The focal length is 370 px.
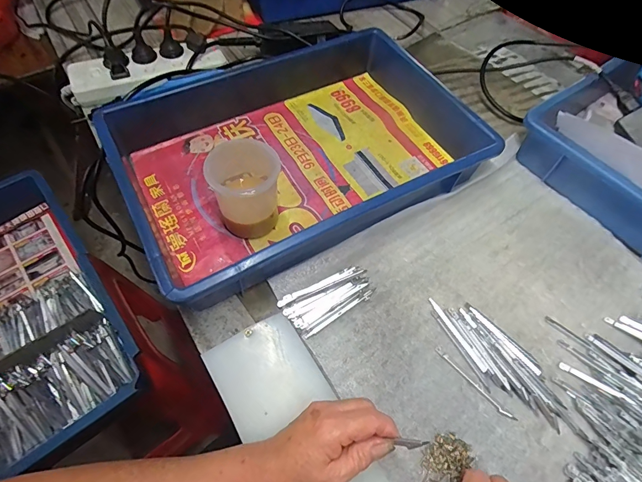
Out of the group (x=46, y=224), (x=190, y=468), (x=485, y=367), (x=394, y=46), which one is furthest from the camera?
(x=46, y=224)

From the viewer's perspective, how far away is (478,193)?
0.500 meters

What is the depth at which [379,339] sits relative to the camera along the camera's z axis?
395 mm

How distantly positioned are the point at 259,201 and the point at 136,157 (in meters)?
0.219

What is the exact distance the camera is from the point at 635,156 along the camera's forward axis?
40.3cm

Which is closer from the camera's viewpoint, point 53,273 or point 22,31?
point 53,273

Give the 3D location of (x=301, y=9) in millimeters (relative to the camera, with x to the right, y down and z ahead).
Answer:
(-35, -412, 660)

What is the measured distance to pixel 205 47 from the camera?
1.845ft

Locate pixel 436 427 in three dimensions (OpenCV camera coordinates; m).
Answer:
(0.110, 0.177, 0.352)

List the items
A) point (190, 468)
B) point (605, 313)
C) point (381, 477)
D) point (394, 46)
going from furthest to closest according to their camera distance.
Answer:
point (394, 46), point (605, 313), point (381, 477), point (190, 468)

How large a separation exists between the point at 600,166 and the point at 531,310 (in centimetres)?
18.9

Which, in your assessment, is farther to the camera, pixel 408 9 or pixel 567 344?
pixel 408 9

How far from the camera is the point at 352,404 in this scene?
0.996ft

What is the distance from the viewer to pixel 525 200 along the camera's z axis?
1.625 ft

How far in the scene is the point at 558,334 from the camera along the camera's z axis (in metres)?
0.408

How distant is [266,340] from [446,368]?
0.188 metres

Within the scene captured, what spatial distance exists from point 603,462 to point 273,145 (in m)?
0.496

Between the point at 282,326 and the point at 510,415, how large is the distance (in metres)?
0.240

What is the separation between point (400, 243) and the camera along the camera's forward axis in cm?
45.6

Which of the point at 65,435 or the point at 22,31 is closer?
the point at 65,435

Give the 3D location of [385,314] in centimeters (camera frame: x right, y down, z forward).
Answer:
(7.1, 8.1, 40.8)

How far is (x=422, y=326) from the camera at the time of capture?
405 mm

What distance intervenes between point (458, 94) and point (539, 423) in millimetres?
478
